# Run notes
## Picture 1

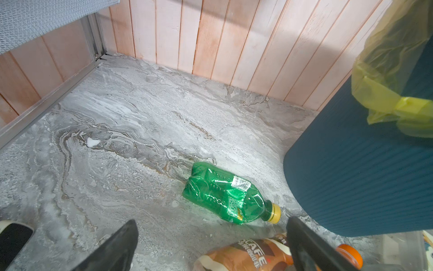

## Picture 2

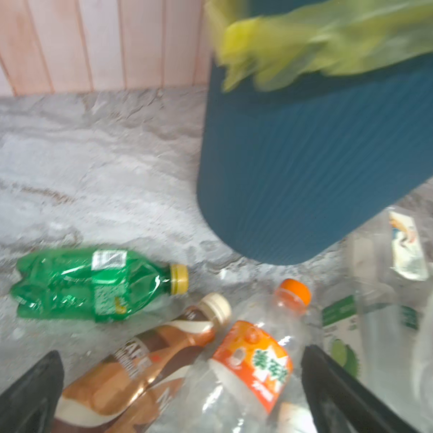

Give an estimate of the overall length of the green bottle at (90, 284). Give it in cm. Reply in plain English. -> Taking its longest dimension, the green bottle at (90, 284) measures about 15.2 cm.
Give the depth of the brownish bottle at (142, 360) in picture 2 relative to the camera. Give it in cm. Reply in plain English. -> The brownish bottle at (142, 360) in picture 2 sits 18.2 cm from the camera.
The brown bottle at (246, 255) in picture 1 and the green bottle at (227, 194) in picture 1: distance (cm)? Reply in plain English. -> A string stretched from the brown bottle at (246, 255) in picture 1 to the green bottle at (227, 194) in picture 1 would measure 7.7 cm.
